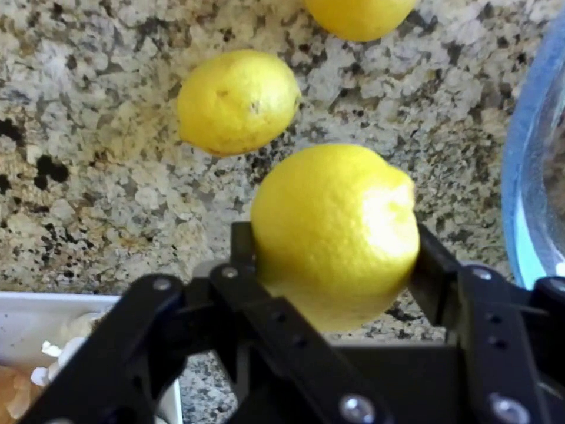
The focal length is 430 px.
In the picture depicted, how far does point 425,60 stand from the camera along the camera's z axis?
10.43 inches

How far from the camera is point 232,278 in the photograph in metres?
0.120

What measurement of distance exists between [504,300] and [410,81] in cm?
18.9

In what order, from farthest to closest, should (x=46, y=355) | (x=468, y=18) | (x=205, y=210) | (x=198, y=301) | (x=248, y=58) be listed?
(x=46, y=355) → (x=205, y=210) → (x=468, y=18) → (x=248, y=58) → (x=198, y=301)

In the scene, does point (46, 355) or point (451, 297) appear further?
point (46, 355)

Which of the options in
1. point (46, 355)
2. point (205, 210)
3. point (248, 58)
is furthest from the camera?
point (46, 355)

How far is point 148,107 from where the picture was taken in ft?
0.899

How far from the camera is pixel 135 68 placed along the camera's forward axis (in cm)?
26.4

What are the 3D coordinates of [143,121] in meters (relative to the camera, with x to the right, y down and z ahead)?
(-0.091, -0.060, 0.278)

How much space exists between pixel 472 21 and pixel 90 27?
0.224m

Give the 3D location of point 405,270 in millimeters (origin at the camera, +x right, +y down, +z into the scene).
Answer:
(40, 19, 146)

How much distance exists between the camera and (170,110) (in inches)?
10.83

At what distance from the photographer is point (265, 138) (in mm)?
233

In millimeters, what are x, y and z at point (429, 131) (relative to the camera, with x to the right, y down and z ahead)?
(93, -52, 283)

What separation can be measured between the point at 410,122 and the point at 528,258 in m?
0.113

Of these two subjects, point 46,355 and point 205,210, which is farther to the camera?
point 46,355

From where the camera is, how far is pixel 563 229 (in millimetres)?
310

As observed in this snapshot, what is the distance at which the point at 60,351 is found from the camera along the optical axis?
29.2 centimetres

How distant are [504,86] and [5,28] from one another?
0.305 meters

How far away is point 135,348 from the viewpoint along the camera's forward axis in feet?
0.293

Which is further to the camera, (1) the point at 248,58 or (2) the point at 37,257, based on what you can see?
(2) the point at 37,257

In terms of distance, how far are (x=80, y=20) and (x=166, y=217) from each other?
136 millimetres

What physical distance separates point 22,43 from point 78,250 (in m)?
0.148
